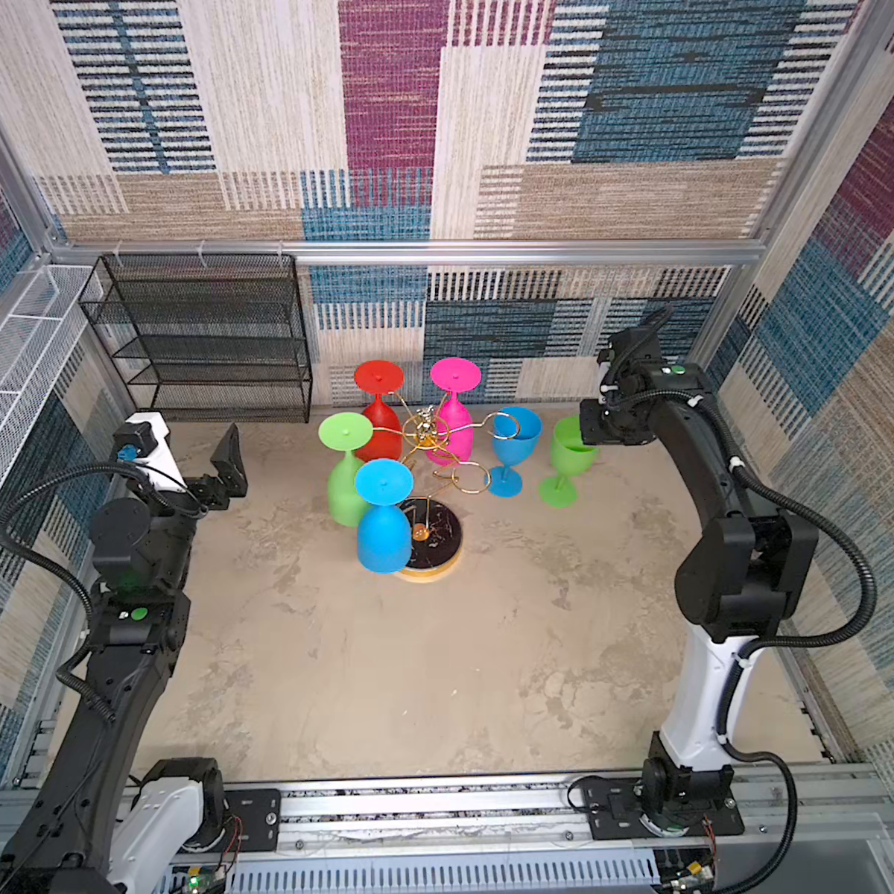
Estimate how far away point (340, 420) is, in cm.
80.0
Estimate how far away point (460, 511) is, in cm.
107.5
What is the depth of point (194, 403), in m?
1.240
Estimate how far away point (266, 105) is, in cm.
79.1
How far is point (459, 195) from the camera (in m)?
0.905
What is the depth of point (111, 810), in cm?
45.0
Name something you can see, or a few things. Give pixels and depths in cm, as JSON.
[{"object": "gold wine glass rack", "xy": [435, 526], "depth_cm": 103.0}, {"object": "black mesh shelf rack", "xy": [208, 338], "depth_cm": 111.8}, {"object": "red wine glass", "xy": [379, 378], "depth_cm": 84.9}, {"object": "magenta wine glass", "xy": [454, 375], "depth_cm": 85.1}, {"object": "aluminium base rail", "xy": [422, 834], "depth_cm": 74.2}]
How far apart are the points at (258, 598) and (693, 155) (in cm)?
98.4
